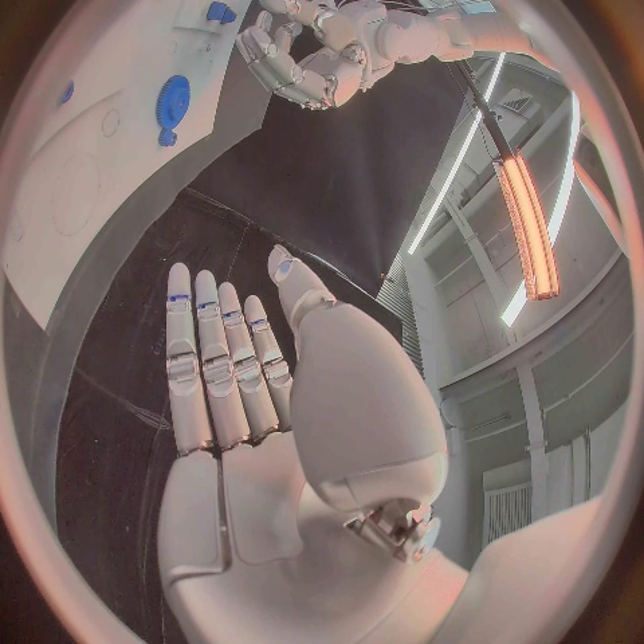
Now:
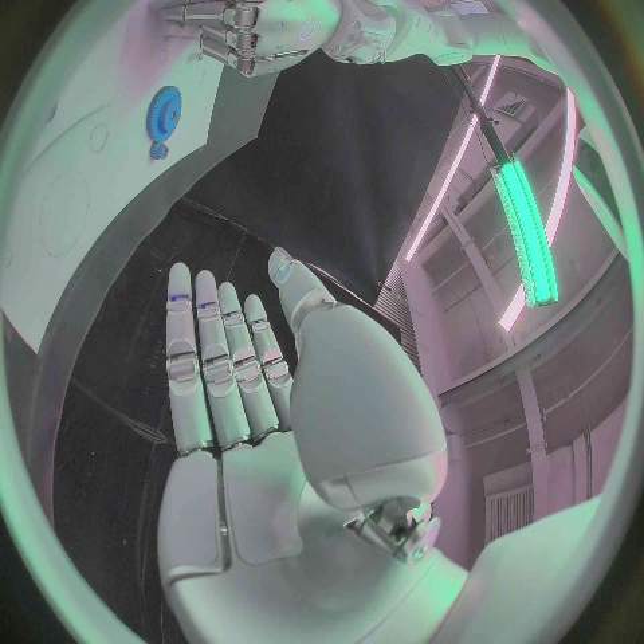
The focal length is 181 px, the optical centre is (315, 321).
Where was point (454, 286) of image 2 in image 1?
[456, 281]
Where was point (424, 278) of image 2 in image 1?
[427, 272]
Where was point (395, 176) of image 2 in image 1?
[398, 168]
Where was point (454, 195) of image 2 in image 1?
[458, 189]
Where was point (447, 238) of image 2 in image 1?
[451, 232]
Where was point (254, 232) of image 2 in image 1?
[257, 223]
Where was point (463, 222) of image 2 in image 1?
[467, 216]
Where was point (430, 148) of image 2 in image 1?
[433, 141]
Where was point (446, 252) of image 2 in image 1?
[449, 247]
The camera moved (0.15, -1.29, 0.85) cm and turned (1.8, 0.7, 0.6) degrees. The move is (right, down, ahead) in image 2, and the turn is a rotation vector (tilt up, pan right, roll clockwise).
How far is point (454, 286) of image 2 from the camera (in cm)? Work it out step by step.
Match in image 1: (456, 281)
Lens distortion: too large to triangulate
Estimated depth: about 215.6 cm
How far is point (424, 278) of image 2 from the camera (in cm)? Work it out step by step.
Match in image 1: (427, 272)
Lens distortion: too large to triangulate
Estimated depth: about 243.1 cm
